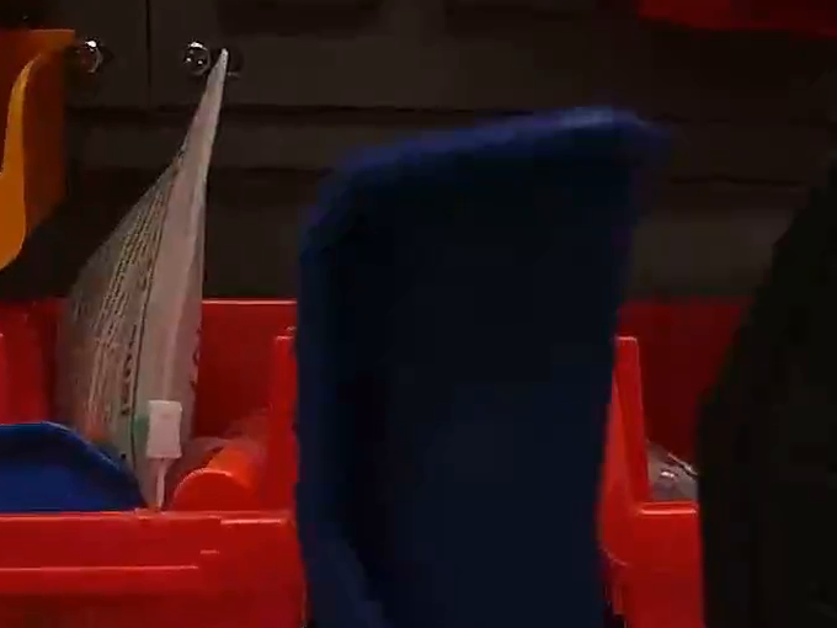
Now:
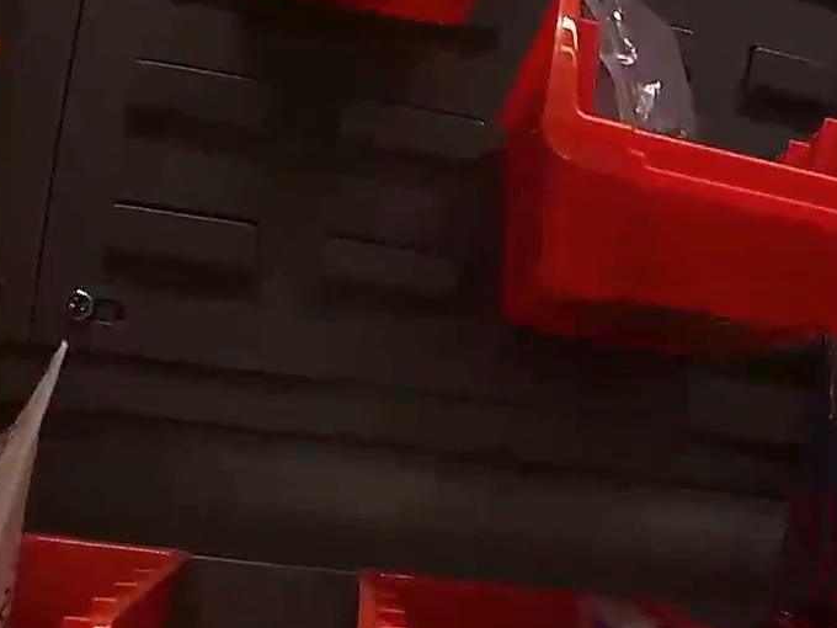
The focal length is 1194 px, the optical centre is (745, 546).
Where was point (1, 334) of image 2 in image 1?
[120, 100]
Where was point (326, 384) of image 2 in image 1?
[462, 114]
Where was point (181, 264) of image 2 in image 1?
[295, 1]
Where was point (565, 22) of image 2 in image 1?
out of view
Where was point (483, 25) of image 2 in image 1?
out of view
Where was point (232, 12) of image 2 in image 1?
out of view
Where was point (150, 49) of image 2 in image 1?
out of view
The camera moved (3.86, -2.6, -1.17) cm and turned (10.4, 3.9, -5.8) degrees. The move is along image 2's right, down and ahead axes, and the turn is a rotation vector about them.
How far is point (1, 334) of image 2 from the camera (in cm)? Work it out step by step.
Match in image 1: (120, 100)
Lens distortion: too large to triangulate
Depth ≈ 38.3 cm
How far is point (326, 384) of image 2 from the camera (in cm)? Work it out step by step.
Match in image 1: (462, 114)
Lens distortion: too large to triangulate
Depth ≈ 42.2 cm
